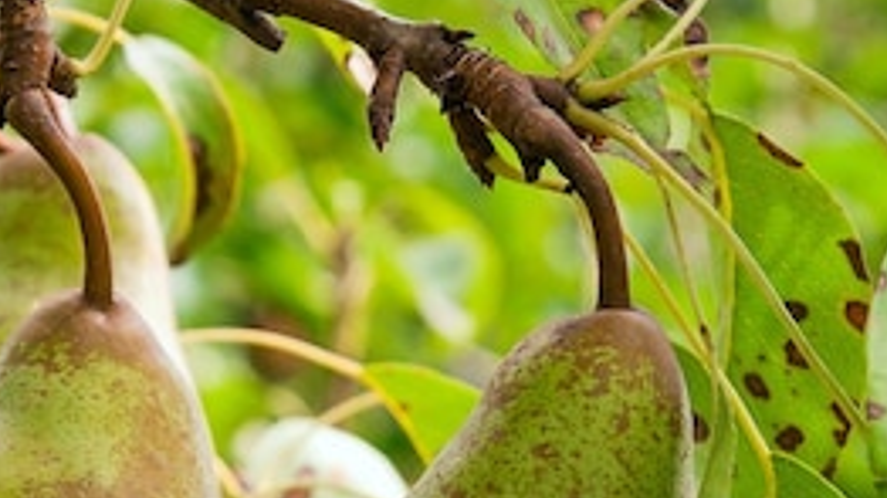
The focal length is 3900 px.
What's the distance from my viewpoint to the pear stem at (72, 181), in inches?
23.0 in
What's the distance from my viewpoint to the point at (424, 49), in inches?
22.7 in
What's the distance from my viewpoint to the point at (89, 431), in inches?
23.0 in
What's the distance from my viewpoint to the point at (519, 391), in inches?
23.2 in
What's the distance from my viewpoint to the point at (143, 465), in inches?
23.0 in
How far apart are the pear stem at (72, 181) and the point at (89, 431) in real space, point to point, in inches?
1.5 in
